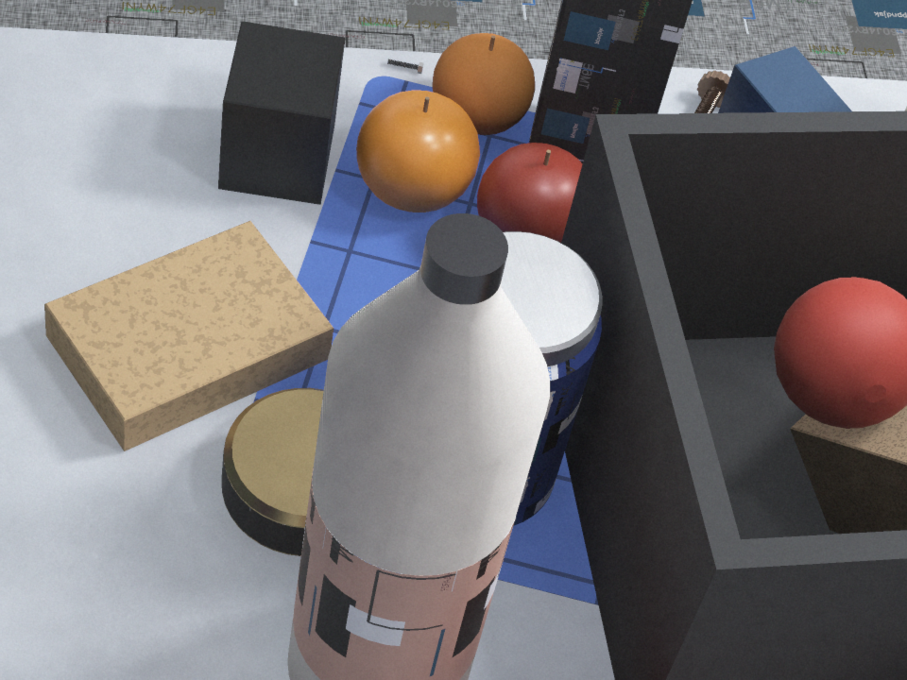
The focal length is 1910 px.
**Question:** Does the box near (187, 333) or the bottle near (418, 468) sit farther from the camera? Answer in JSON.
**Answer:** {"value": "box"}

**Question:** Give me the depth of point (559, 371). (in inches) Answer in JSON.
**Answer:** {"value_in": 34.7}

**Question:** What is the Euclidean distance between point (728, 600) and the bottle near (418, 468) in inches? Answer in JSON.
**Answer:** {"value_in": 6.5}

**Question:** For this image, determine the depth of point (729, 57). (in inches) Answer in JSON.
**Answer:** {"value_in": 87.7}

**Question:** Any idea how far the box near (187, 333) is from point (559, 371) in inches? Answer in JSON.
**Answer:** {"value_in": 8.8}

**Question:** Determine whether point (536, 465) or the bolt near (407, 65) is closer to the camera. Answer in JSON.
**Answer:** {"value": "point (536, 465)"}

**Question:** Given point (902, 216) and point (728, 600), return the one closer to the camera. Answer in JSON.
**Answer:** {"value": "point (728, 600)"}

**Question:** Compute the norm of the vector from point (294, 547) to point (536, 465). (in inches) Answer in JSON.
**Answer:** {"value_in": 5.0}

